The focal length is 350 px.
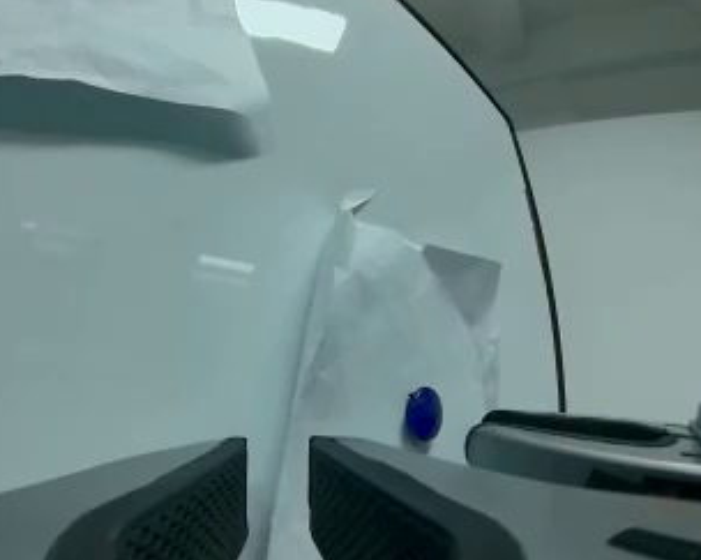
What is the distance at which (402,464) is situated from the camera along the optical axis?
0.093m

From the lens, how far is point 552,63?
1812mm

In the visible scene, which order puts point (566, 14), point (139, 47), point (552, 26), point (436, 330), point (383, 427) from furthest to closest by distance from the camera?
point (552, 26) → point (566, 14) → point (436, 330) → point (383, 427) → point (139, 47)

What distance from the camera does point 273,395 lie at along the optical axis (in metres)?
0.130

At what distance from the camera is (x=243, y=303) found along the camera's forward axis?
0.130m

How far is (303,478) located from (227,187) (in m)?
0.125

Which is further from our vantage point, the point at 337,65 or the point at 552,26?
the point at 552,26

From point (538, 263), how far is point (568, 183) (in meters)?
1.310

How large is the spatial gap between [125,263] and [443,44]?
0.542 metres

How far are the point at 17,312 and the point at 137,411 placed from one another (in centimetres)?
4.8

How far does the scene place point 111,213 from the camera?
0.329 feet

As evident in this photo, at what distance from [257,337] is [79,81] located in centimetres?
12.0

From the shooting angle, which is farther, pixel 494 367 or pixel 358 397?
pixel 494 367

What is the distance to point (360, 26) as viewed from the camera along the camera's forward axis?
0.280 metres

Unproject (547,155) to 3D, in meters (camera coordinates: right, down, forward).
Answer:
(0.962, -0.582, 1.561)

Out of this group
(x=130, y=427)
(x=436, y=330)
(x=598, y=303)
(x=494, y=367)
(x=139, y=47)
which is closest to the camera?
(x=130, y=427)

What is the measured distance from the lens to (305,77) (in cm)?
19.7

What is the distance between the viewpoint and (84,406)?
81 mm

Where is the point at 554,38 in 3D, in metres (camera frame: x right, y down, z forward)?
(1.389, -1.532, 1.890)

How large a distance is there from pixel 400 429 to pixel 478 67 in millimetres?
2481

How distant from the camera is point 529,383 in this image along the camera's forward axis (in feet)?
1.086

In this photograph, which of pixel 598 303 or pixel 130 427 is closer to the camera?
pixel 130 427

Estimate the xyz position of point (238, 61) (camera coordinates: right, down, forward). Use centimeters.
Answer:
(-5.3, -11.2, 15.2)
